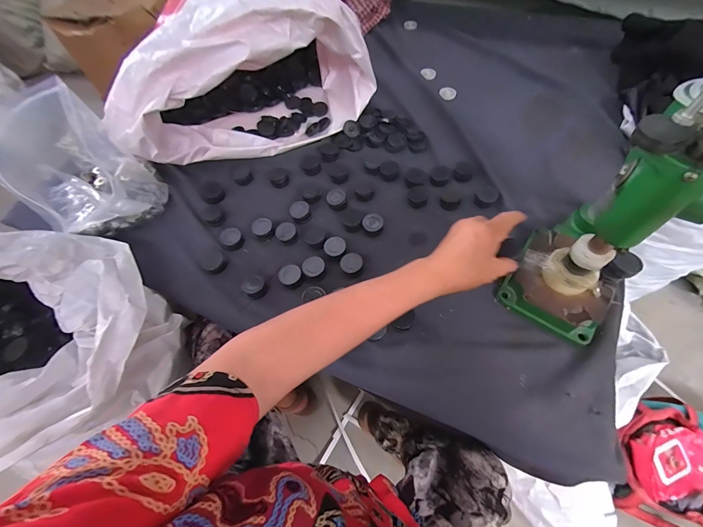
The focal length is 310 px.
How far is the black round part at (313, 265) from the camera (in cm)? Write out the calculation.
Opposite edges: (301, 267), (325, 267)
True size ≈ 3.5 cm
Size in pixels = 325 − 301 = 24 px
Depth = focal length × true size / size in pixels = 310 × 3.5 / 24 = 45.2 cm
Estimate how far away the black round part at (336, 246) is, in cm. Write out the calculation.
Opposite edges: (323, 246), (346, 246)
True size ≈ 3.5 cm
Size in pixels = 346 − 323 = 23 px
Depth = focal length × true size / size in pixels = 310 × 3.5 / 23 = 47.2 cm
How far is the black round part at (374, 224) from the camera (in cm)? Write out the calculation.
Opposite edges: (361, 224), (384, 224)
True size ≈ 3.6 cm
Size in pixels = 384 − 361 = 23 px
Depth = focal length × true size / size in pixels = 310 × 3.6 / 23 = 48.5 cm
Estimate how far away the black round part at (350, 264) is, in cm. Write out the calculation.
Opposite edges: (339, 263), (363, 263)
True size ≈ 3.4 cm
Size in pixels = 363 − 339 = 24 px
Depth = focal length × true size / size in pixels = 310 × 3.4 / 24 = 43.9 cm
